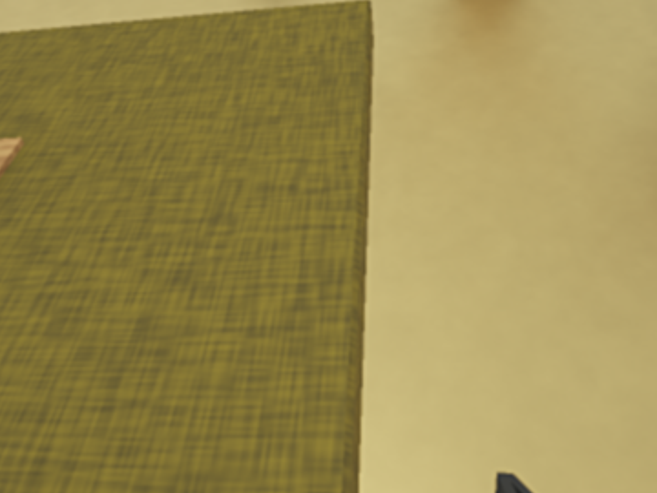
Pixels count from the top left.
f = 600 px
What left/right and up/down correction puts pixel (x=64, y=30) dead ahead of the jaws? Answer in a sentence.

I'd say 141 millimeters left and 99 millimeters up.

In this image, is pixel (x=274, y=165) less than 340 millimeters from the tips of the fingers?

Yes

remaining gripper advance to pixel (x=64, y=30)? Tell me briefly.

292 millimeters more.

